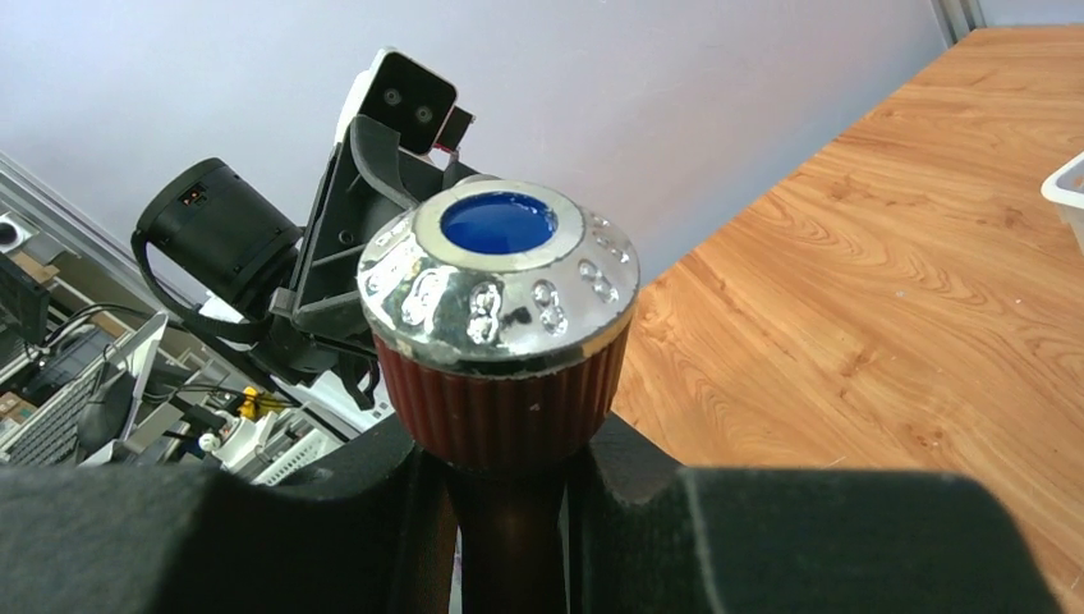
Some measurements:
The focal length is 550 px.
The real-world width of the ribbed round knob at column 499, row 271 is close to 3.8 cm.
